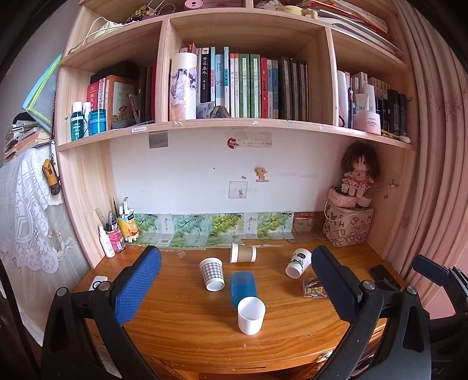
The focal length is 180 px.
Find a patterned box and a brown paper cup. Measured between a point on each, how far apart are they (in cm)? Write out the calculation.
Patterned box: at (347, 228), depth ~ 61.0 cm
Brown paper cup: at (242, 253), depth ~ 57.1 cm
Offset across the image ~ 43.2 cm
Depth offset = 61.0 - 57.1 = 3.9 cm
Distance = sqrt(offset across the image**2 + depth offset**2) = sqrt(43.2**2 + 3.9**2) = 43.4 cm
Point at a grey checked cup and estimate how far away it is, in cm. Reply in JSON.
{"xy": [211, 274], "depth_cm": 46.8}
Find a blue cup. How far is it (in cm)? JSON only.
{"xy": [242, 287], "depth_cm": 42.3}
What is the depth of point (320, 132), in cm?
62.5
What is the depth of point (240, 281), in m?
0.44
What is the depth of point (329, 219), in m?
0.68
